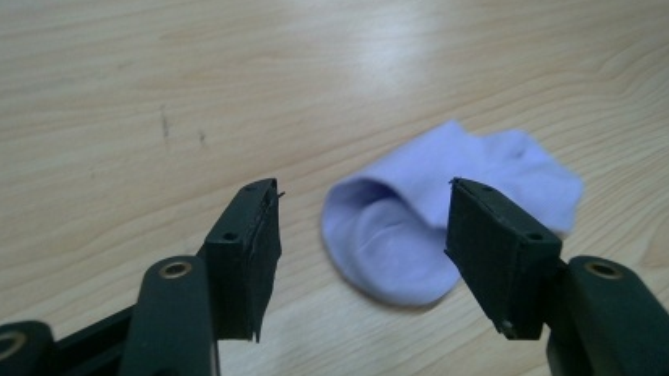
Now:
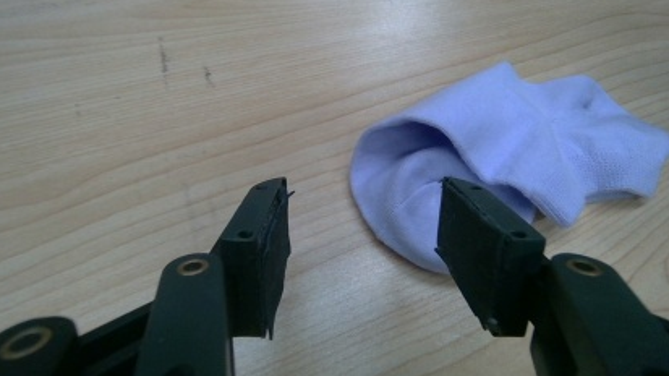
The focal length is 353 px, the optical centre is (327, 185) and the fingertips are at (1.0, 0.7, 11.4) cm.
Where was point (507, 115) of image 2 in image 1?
[451, 167]
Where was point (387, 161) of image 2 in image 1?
[352, 210]
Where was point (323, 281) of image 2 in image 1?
[299, 313]
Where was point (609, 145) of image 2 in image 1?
[533, 190]
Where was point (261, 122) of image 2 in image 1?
[247, 178]
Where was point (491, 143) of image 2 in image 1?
[436, 192]
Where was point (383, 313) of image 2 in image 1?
[348, 338]
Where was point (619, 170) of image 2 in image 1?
[539, 212]
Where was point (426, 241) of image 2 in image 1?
[384, 277]
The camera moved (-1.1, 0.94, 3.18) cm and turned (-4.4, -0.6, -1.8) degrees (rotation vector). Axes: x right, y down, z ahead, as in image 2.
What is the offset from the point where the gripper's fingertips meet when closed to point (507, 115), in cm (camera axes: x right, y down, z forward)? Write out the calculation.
Match in image 1: (451, 167)
Lens distortion: small
Corrected for the turn = (451, 167) rotated by (4.4, 0.6, 1.8) degrees = (457, 144)
Disparity in x = 457 - 507 = -50 px
Pixels from centre = 457 - 327 = 130 px
Depth = (focal length * move right - pixels from centre * move ahead) / disparity = (353 * (-1.1) - 130 * 3.18) / (-50) = (-388.3 - 413.4) / (-50) = -801.7 / (-50) = 16.0 cm
Right of the camera = (x - centre x) * depth / focal length = (507 - 327) * 16.0 / 353 = 8.2 cm
Down from the camera = (y - centre y) * depth / focal length = (115 - 185) * 16.0 / 353 = -3.2 cm
From the fingertips = (right, down, depth) - fingertips = (8.2, -3.2, 16.0) - (1.0, 0.7, 11.4) = (7.2, -3.9, 4.6) cm
Between the fingers? no
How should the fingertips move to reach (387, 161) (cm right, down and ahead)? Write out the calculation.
Match in image 1: (352, 210)
Lens distortion: small
Corrected for the turn = (352, 210) rotated by (4.4, 0.6, 1.8) degrees = (355, 184)
Disparity in x = 355 - 387 = -32 px
Pixels from centre = 355 - 327 = 28 px
Depth = (focal length * move right - pixels from centre * move ahead) / disparity = (353 * (-1.1) - 28 * 3.18) / (-32) = (-388.3 - 89.04) / (-32) = -477.34 / (-32) = 14.9 cm
Right of the camera = (x - centre x) * depth / focal length = (387 - 327) * 14.9 / 353 = 2.5 cm
Down from the camera = (y - centre y) * depth / focal length = (161 - 185) * 14.9 / 353 = -1.0 cm
From the fingertips = (right, down, depth) - fingertips = (2.5, -1.0, 14.9) - (1.0, 0.7, 11.4) = (1.5, -1.7, 3.5) cm
Between the fingers? no
